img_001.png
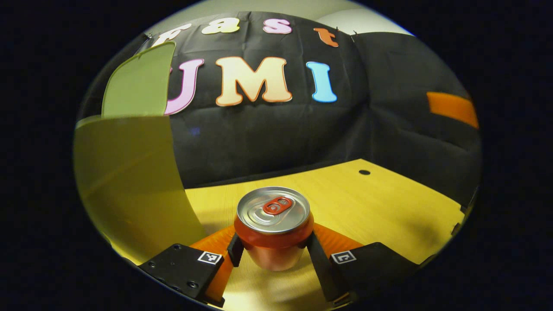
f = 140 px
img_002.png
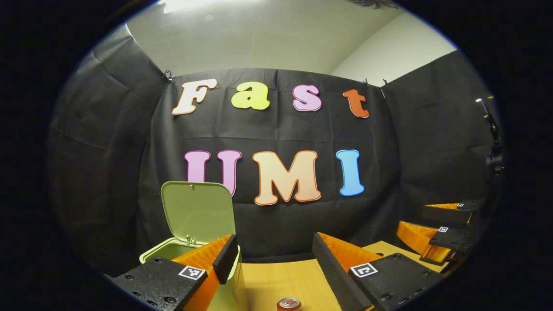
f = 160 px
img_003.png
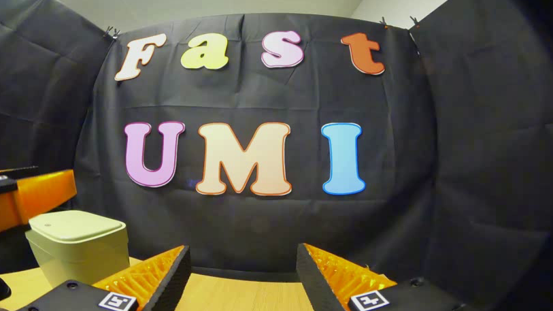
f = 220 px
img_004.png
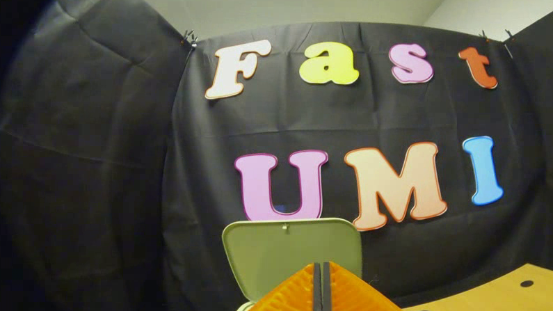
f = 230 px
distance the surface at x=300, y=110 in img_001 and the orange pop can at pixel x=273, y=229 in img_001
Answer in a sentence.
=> The direct distance between the surface at x=300, y=110 in img_001 and the orange pop can at pixel x=273, y=229 in img_001 works out to 60 cm.
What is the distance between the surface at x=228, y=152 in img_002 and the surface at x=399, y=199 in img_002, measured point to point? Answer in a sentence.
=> The distance of the surface at x=228, y=152 in img_002 from the surface at x=399, y=199 in img_002 is about 104 cm.
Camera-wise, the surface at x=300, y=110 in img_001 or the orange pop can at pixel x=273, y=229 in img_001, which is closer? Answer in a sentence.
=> Of the surface at x=300, y=110 in img_001 and the orange pop can at pixel x=273, y=229 in img_001, the lower depth value goes to the orange pop can at pixel x=273, y=229 in img_001.
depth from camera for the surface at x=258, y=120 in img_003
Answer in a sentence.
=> The surface at x=258, y=120 in img_003 sits 87 cm from the camera.
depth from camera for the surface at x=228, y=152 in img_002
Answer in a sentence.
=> Looking through the camera, the surface at x=228, y=152 in img_002 is about 71 cm away.
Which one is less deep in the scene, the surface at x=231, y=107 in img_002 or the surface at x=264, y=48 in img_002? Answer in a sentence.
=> When the surface at x=231, y=107 in img_002 and the surface at x=264, y=48 in img_002 are compared by distance to the camera, the closer is the surface at x=231, y=107 in img_002.
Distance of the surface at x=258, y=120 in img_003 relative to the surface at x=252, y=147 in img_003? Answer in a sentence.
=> From the surface at x=252, y=147 in img_003 to the surface at x=258, y=120 in img_003 it is 12 cm.
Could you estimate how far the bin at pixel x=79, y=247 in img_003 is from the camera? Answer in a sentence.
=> The distance from the camera to the bin at pixel x=79, y=247 in img_003 is 25 cm.
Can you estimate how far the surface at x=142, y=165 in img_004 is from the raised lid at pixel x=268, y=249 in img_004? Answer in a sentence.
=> The 3D distance between the raised lid at pixel x=268, y=249 in img_004 and the surface at x=142, y=165 in img_004 comes to 62 cm.
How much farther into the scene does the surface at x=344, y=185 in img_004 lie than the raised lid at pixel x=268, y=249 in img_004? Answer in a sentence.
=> The surface at x=344, y=185 in img_004 is more remote from the camera than the raised lid at pixel x=268, y=249 in img_004 by 36 cm.
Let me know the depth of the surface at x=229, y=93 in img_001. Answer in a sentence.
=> The surface at x=229, y=93 in img_001 lies at roughly 48 cm from the camera.
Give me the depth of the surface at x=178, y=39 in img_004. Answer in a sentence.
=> The range from the camera to the surface at x=178, y=39 in img_004 is 85 cm.
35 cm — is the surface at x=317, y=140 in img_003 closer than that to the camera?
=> no
